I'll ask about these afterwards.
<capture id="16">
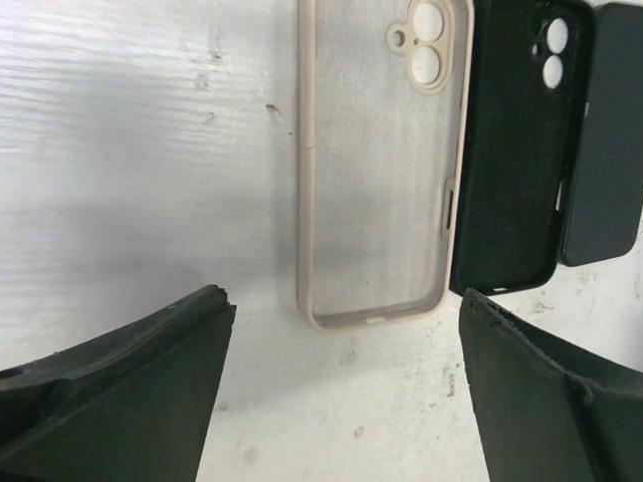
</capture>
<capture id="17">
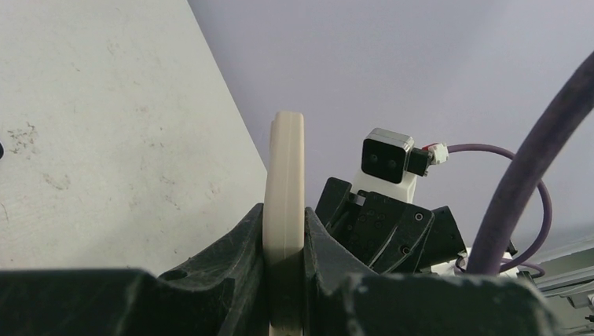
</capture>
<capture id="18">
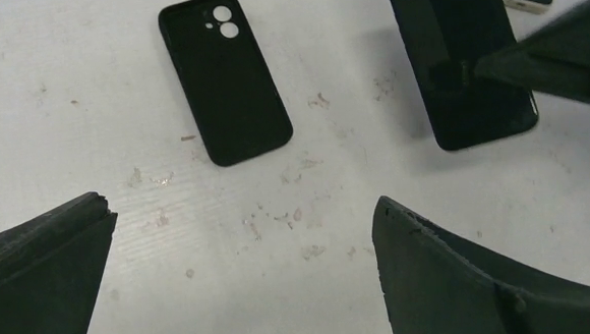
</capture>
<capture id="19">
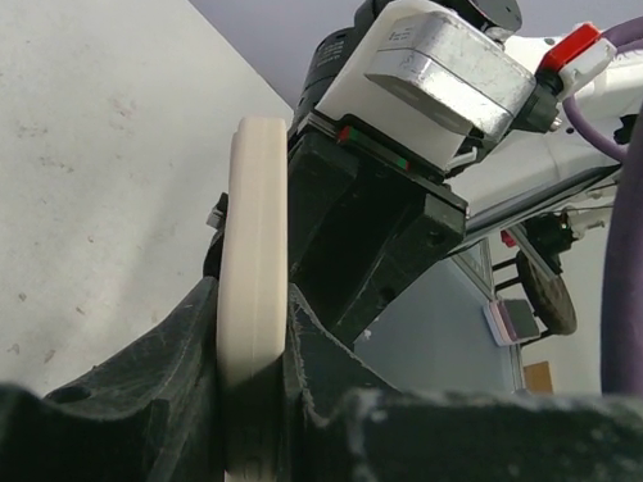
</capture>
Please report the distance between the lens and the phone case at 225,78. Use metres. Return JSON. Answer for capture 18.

{"result_m": 0.380}

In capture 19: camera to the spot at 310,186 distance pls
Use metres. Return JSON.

{"result_m": 0.205}

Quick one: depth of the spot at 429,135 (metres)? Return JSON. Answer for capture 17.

{"result_m": 0.785}

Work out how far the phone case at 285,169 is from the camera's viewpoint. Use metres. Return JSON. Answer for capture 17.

{"result_m": 0.113}

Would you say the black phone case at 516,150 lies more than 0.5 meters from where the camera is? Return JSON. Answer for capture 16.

{"result": false}

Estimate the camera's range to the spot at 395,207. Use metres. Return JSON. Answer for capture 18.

{"result_m": 0.132}

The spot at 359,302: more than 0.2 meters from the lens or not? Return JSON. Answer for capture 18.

{"result": true}

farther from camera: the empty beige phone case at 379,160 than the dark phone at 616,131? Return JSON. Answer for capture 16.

{"result": false}

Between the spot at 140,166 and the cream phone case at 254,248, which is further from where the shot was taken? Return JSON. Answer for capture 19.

{"result": "spot at 140,166"}

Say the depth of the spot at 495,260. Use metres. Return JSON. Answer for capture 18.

{"result_m": 0.095}

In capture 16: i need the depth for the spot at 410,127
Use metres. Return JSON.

{"result_m": 0.196}

